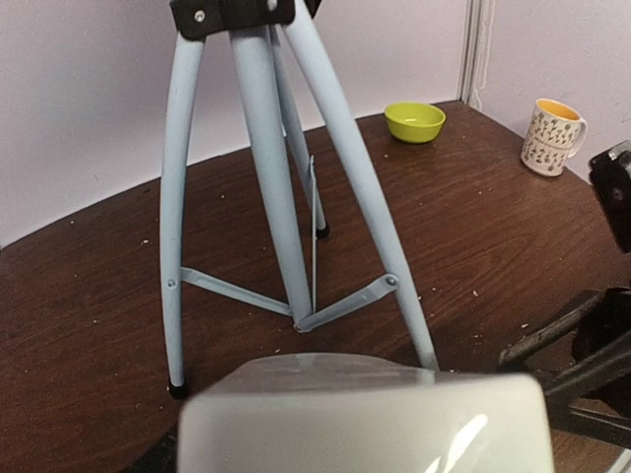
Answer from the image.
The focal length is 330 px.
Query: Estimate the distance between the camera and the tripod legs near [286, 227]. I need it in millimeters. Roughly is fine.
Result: Approx. 213 mm
